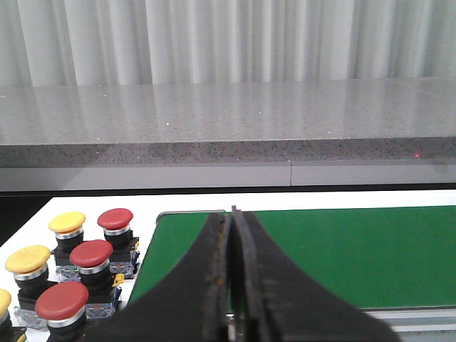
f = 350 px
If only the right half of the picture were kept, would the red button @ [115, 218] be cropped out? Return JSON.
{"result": "yes"}
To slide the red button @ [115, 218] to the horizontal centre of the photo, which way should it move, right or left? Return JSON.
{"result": "right"}
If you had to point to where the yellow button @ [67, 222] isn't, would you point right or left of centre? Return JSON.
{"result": "right"}
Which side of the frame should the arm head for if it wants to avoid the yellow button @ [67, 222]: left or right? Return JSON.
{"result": "right"}
